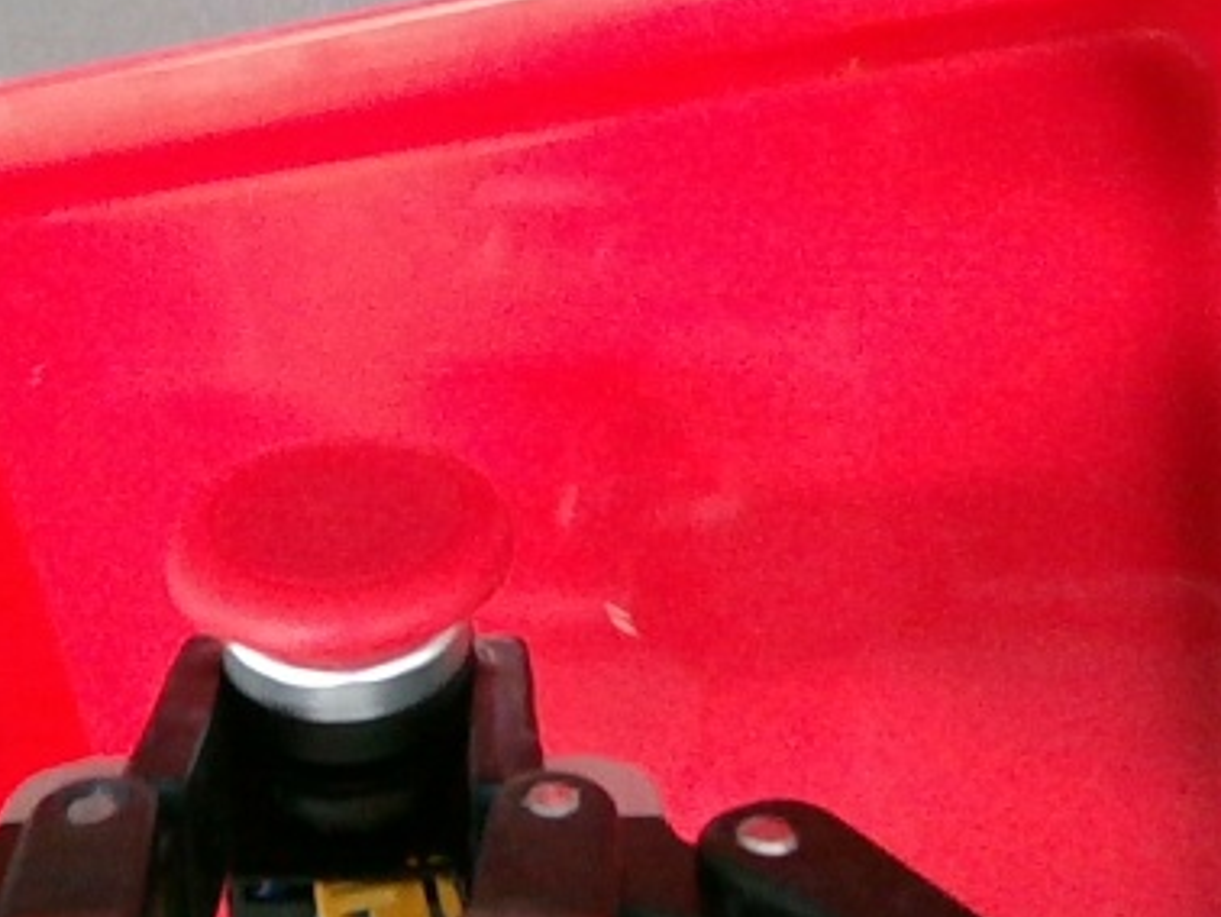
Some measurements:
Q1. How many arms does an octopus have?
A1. Eight arms

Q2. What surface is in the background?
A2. A smooth, glossy red surface with a raised edge

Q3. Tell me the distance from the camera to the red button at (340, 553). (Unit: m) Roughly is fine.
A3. 0.14m

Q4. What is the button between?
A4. The gripper's dark jaws

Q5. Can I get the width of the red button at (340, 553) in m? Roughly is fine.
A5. 0.04m

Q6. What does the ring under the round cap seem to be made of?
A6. It seems to be made of shiny silver metal.

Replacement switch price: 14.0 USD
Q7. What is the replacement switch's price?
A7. The replacement switch costs 14.0 USD.

